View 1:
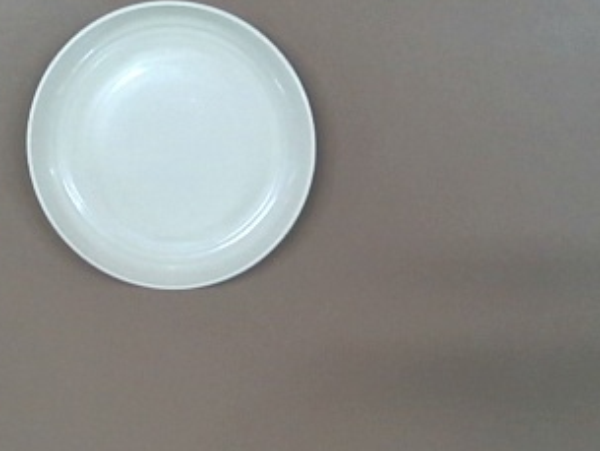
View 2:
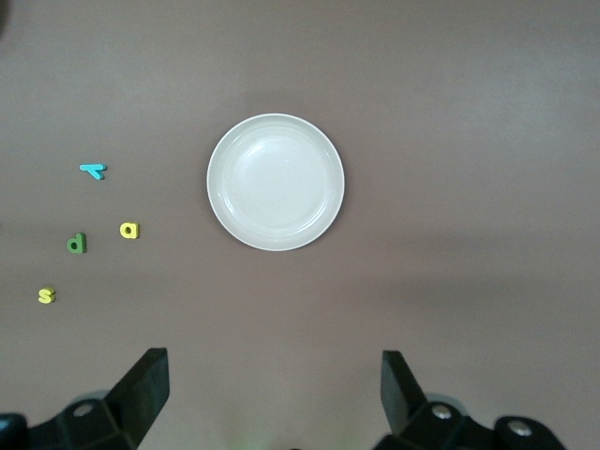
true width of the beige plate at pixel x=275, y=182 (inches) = 7.8
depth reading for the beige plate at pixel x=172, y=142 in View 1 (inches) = 21.4
